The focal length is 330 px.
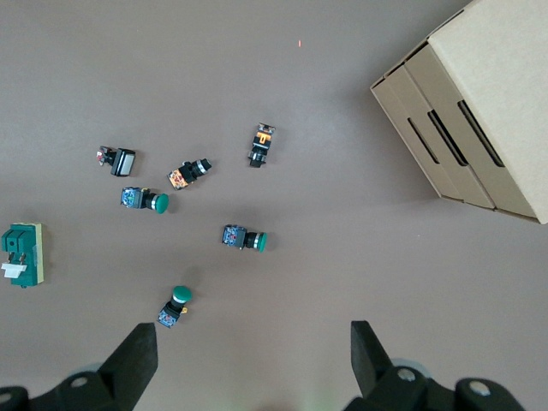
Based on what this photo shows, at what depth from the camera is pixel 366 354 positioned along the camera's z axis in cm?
12.2

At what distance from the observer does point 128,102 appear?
60.6 cm

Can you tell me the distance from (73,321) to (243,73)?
60.1 centimetres

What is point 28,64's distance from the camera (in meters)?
0.601

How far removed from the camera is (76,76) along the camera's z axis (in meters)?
0.602

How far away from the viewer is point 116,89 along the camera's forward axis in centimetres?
60.4

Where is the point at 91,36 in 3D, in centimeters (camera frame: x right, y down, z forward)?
(-33.3, -30.7, 59.1)

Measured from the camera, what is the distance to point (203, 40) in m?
0.587

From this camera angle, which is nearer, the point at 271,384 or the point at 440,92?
the point at 440,92

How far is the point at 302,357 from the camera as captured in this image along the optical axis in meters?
0.672

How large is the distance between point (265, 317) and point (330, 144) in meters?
0.361

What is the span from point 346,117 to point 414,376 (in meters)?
0.549

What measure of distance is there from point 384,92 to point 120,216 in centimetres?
53.1

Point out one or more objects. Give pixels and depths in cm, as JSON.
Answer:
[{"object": "green-capped buttons", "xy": [246, 239], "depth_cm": 61.3}]

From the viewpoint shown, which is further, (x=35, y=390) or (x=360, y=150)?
(x=35, y=390)

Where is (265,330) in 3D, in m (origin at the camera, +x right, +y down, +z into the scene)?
(-0.022, 0.250, 0.666)

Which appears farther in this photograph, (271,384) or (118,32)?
(271,384)

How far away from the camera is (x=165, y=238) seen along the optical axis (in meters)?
0.642
